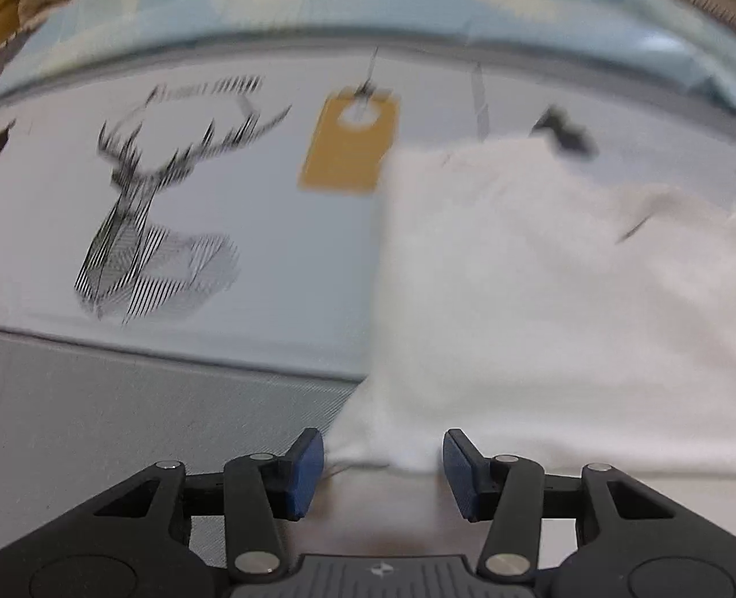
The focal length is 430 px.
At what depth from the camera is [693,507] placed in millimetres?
163

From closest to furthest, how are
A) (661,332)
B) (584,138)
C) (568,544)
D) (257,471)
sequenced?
(257,471), (568,544), (661,332), (584,138)

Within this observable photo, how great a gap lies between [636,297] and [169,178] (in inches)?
13.11

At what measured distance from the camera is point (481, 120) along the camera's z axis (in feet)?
1.025

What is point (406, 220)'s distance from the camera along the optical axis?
0.247m

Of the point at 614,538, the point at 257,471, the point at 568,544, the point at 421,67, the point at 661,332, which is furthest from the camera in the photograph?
the point at 421,67

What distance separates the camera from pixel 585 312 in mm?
227

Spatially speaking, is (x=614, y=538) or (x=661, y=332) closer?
(x=614, y=538)

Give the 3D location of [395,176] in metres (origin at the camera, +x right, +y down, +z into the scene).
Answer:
(0.017, -0.078, 0.263)

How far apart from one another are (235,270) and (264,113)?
0.152 metres

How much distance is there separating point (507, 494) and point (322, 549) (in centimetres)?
12.6

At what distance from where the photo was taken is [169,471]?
0.283 ft

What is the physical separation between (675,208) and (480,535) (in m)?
0.291

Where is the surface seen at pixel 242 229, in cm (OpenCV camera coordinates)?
(-7.8, -4.5, 25.7)

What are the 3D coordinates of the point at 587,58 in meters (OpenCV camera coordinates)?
(0.241, -0.279, 0.378)

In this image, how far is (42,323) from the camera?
22.8 cm

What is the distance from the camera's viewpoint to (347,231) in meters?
0.255

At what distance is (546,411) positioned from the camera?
0.643 feet

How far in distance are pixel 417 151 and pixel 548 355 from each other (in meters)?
0.158

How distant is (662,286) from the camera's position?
23.8 centimetres

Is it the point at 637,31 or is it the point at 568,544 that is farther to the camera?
the point at 637,31

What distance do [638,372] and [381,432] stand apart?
15.1 centimetres

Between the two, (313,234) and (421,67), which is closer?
(313,234)
